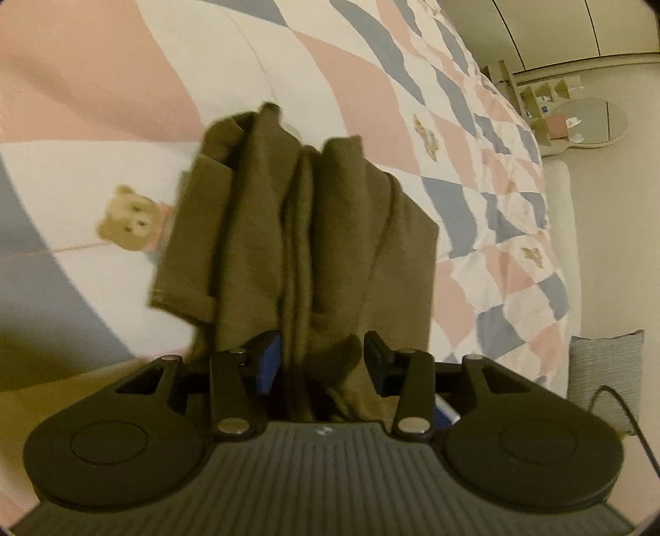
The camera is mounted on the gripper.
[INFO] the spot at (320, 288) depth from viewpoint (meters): 0.162
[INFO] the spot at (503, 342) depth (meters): 0.563
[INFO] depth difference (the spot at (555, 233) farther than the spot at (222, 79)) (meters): 0.844
